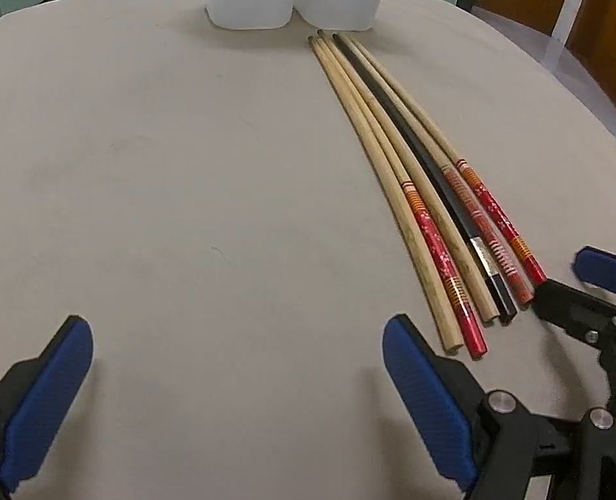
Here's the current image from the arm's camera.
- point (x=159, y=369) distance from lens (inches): 4.7
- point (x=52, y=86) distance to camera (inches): 7.7
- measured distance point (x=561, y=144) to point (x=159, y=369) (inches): 11.8
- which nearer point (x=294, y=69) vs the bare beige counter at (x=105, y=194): bare beige counter at (x=105, y=194)
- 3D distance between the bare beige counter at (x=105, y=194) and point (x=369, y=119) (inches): 5.7
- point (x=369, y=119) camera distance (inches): 8.4
